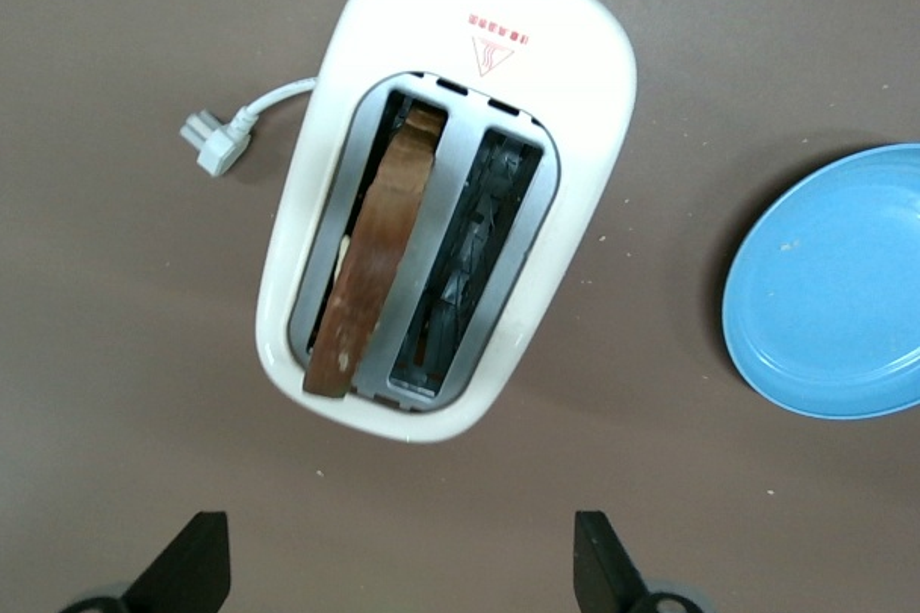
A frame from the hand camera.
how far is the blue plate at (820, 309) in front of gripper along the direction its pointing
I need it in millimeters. 253 mm
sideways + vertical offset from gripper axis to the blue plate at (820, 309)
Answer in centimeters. Right 28.0 cm, up 3.5 cm
